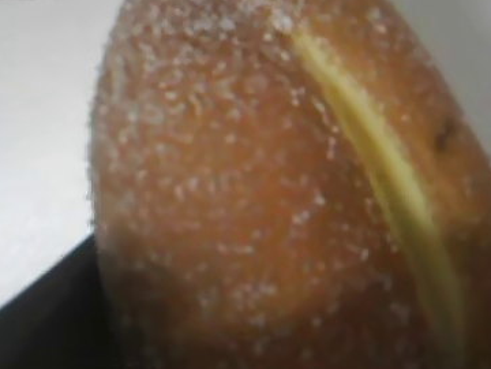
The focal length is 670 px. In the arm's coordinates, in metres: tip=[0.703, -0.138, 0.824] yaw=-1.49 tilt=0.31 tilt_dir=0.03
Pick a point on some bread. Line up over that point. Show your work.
Bread: at (298, 202)
Spot straight below the gripper: (321, 263)
Gap right in the picture ≈ -0.003 m
Gap up in the picture ≈ 0.019 m
Picture right, in the arm's axes = (cos(yaw), sin(yaw)) = (cos(-1.49), sin(-1.49)) = (0.081, -0.997)
Picture up, in the arm's axes = (-sin(yaw), cos(yaw)) = (0.997, 0.081)
Move = gap right × picture right + gap up × picture up = -0.003 × (0.081, -0.997) + 0.019 × (0.997, 0.081) = (0.019, 0.005) m
New position = tip + move = (0.703, -0.138) + (0.019, 0.005) = (0.722, -0.133) m
Distance to move = √(0.019² + 0.005²) = 0.01965 m
Lined up before moving (within 0.02 m)? 0.01965 < 0.02, so yes
